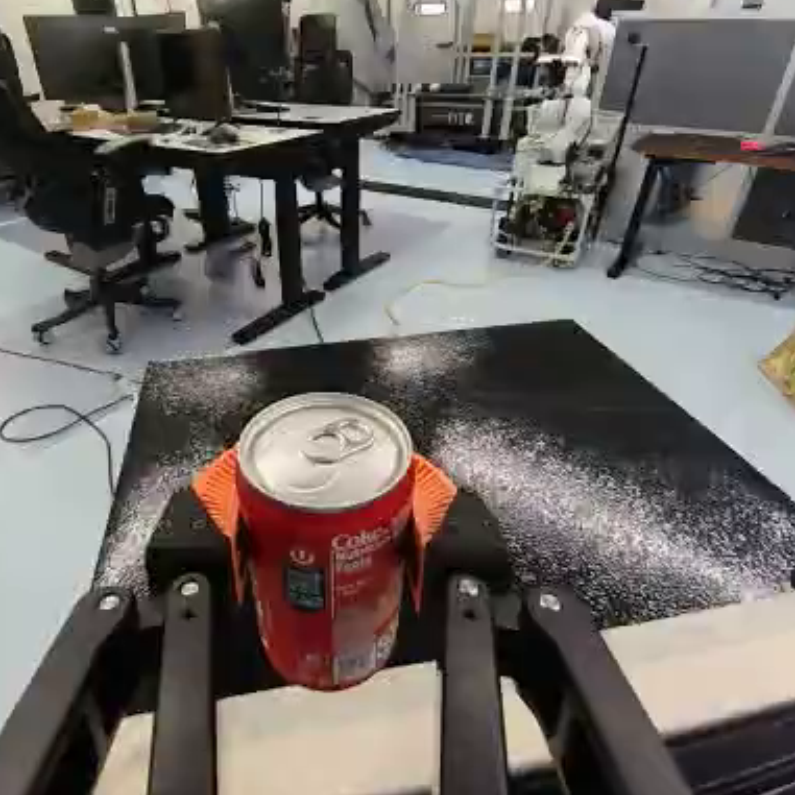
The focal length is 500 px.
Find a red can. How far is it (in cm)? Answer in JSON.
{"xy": [318, 430], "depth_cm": 16.5}
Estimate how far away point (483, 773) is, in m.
0.087
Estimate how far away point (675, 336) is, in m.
2.157
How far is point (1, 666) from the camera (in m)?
1.027
